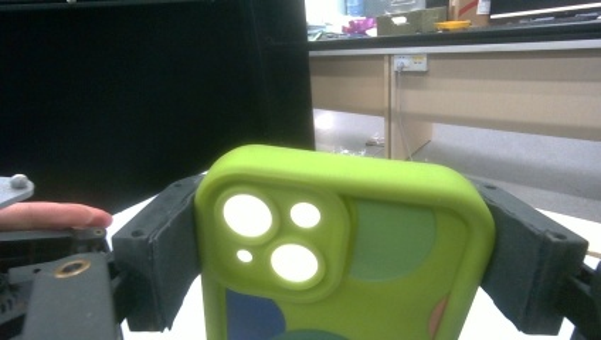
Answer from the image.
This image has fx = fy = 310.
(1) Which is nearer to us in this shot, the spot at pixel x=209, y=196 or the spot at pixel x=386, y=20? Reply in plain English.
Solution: The spot at pixel x=209, y=196, it seems.
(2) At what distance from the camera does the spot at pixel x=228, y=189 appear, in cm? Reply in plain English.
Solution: Approximately 8.0 cm.
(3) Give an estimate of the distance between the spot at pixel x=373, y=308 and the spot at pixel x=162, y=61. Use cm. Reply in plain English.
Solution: Roughly 131.5 cm.
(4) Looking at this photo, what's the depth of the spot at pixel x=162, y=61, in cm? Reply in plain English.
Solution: 118.7 cm from the camera.
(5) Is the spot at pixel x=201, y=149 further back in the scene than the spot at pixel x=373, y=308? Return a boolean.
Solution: true
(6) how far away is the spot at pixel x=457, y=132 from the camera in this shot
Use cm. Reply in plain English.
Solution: Somewhere near 224.8 cm.
